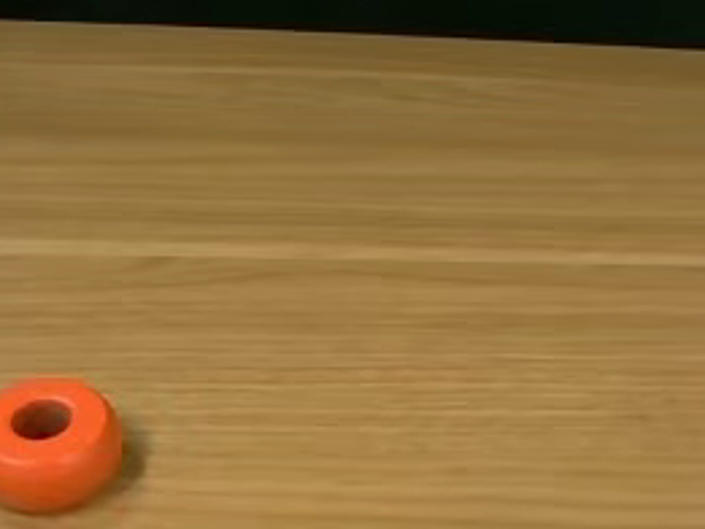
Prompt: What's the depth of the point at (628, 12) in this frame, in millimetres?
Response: 720 millimetres

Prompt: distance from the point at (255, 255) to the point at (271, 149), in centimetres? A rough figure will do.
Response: 9 centimetres

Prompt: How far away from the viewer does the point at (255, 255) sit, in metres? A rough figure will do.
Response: 0.41 metres

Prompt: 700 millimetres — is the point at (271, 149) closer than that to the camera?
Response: yes

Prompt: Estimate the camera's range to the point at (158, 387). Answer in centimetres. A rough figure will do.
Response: 34 centimetres

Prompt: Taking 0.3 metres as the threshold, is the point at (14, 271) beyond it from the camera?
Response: yes

